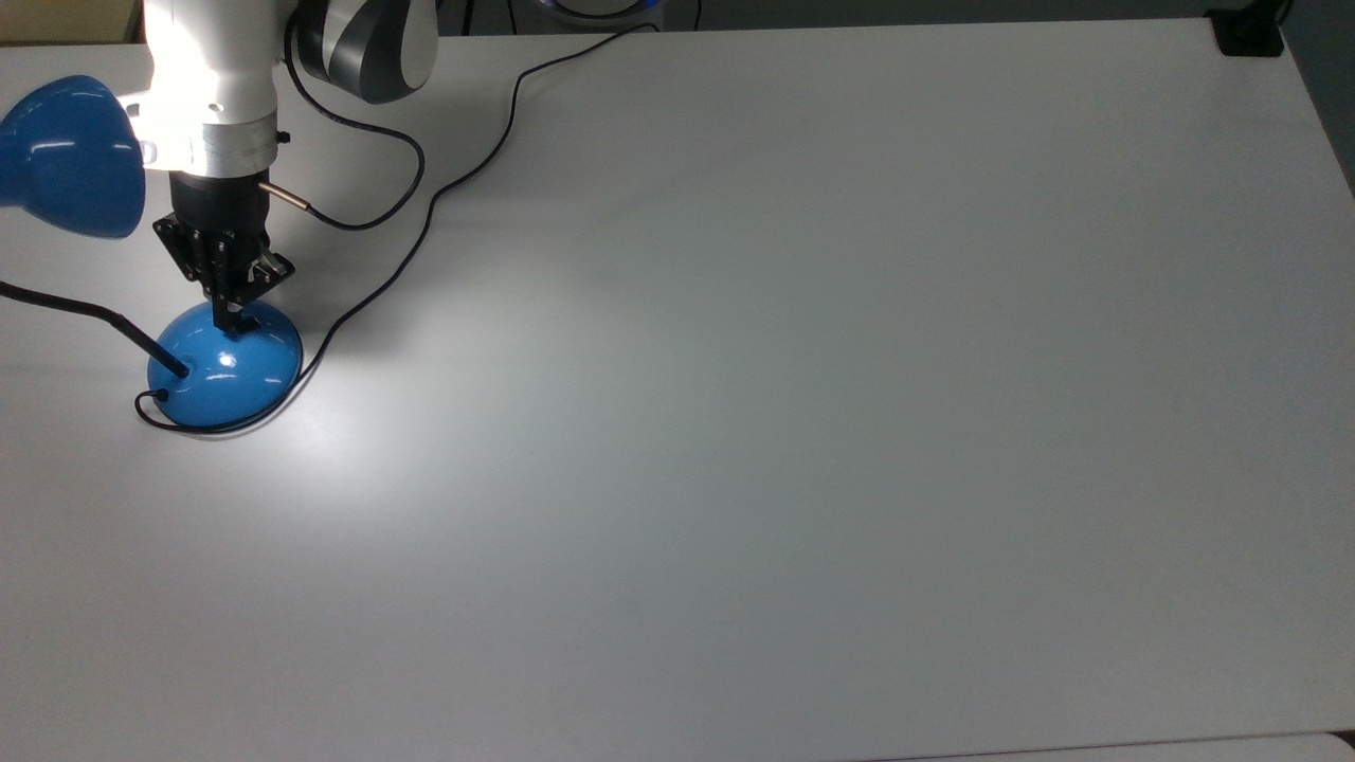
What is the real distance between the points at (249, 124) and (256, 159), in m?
0.03
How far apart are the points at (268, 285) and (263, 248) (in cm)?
3.1
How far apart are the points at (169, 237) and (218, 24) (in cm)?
24.0
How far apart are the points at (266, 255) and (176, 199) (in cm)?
8.0
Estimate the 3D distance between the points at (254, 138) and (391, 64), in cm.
11.8
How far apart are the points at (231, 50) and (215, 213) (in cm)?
14.3
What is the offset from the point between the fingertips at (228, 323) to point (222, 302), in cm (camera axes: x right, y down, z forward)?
1.0, -1.7, -3.2
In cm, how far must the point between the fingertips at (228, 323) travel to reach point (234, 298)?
4.5
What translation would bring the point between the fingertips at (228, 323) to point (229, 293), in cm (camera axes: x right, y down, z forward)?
2.1, -2.3, -4.3
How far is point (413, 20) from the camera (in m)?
0.72
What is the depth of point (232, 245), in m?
0.79
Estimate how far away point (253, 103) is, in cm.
70.2
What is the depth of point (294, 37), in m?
0.72
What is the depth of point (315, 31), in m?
0.71
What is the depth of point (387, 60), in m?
0.72
